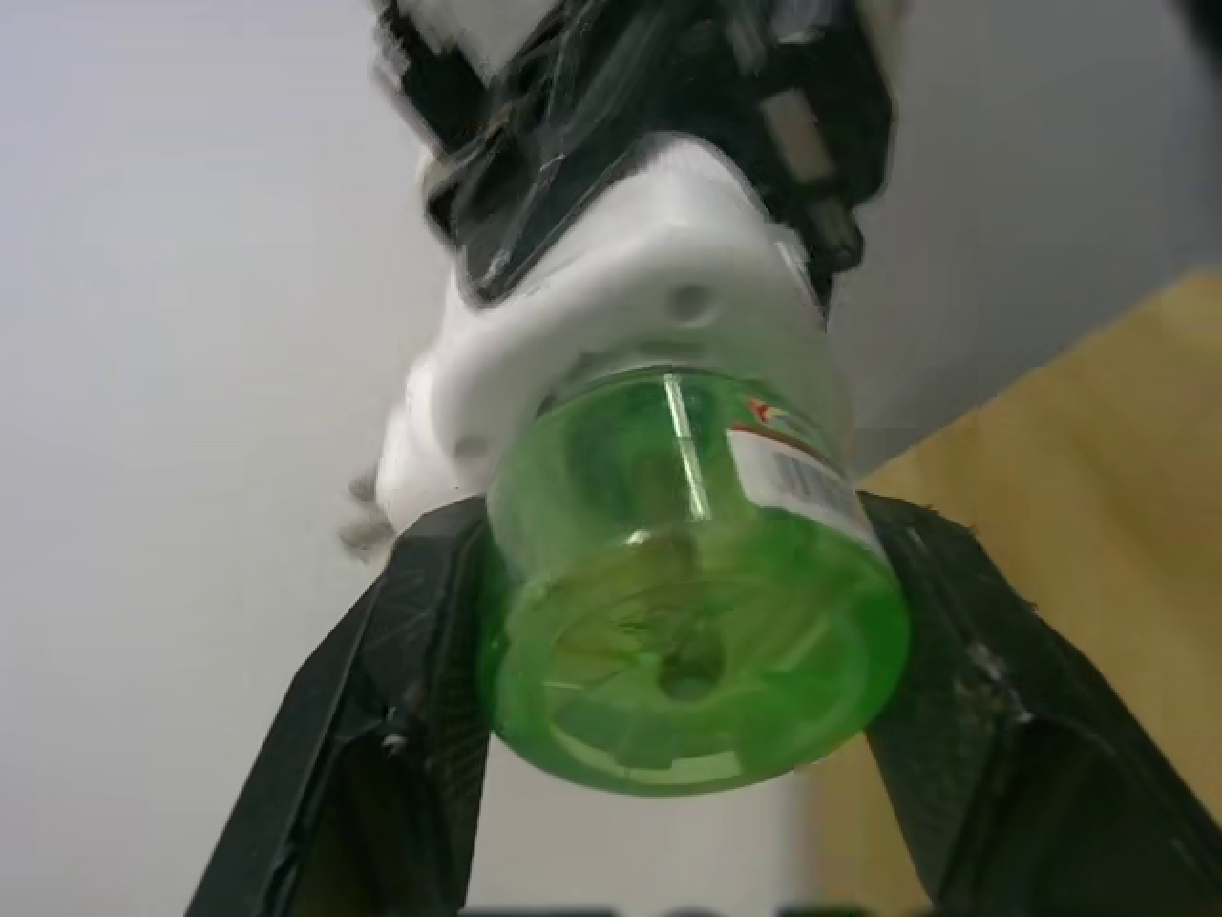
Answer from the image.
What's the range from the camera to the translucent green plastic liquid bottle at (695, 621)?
Depth: 7.1 cm.
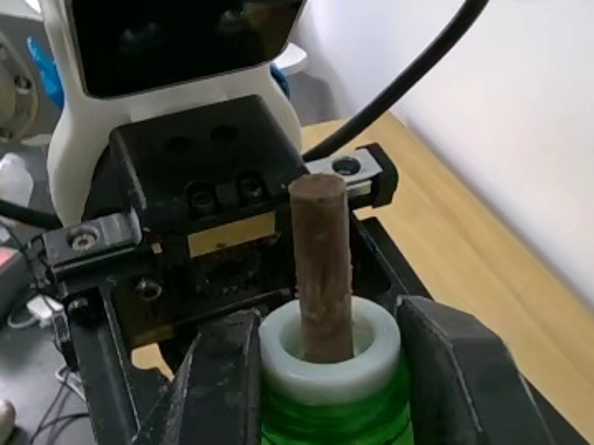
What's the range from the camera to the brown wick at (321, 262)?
Depth: 8.9 cm.
